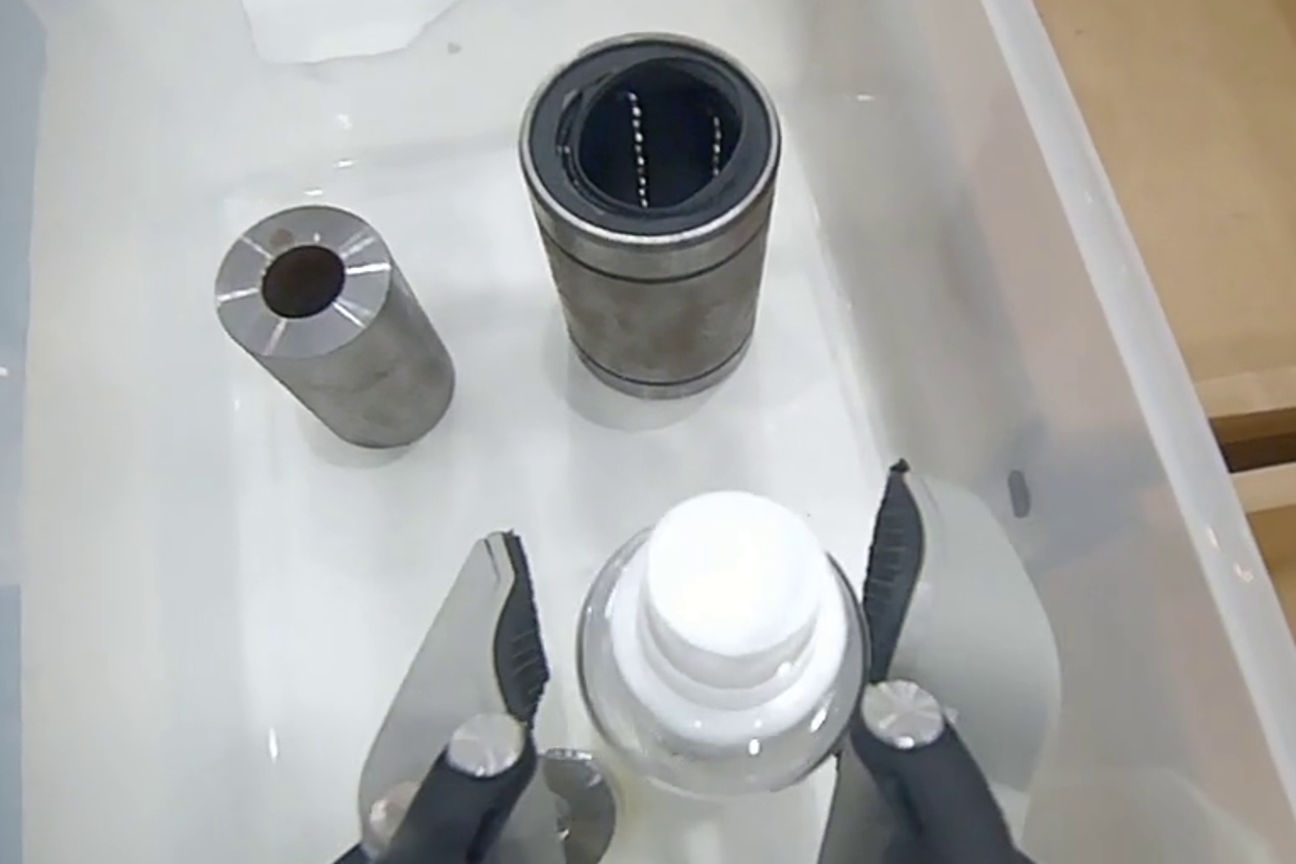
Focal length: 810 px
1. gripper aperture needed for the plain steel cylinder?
1.4 inches.
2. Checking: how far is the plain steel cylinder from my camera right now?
6.6 inches.
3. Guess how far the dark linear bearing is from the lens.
6.0 inches.
